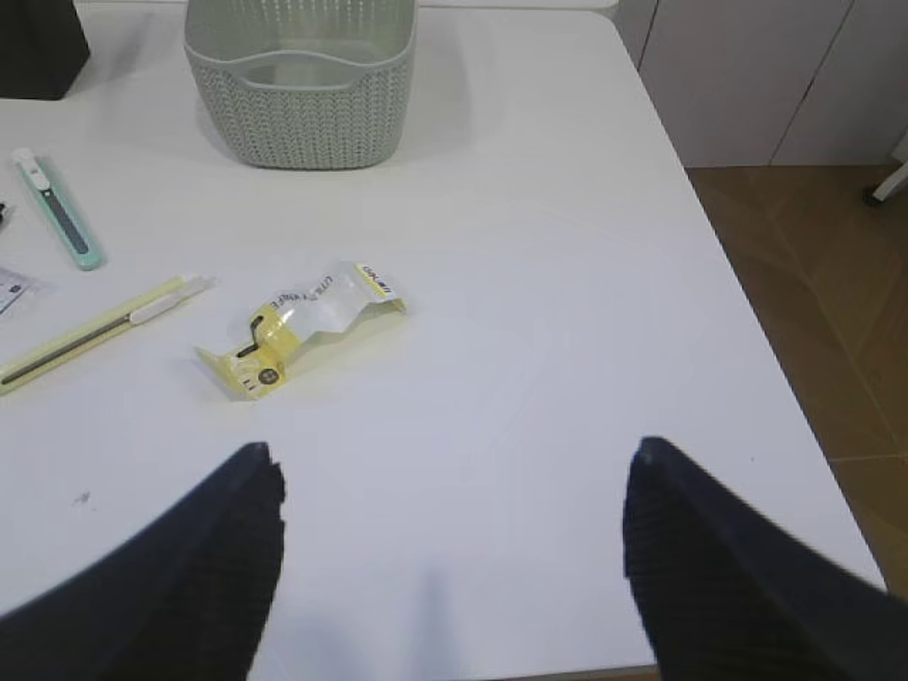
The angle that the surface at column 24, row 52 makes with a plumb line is 0 deg.
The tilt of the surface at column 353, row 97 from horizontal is 81 deg.
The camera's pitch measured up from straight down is 37 deg.
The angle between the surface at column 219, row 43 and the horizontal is 83 deg.
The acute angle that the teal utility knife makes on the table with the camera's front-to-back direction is 42 deg.
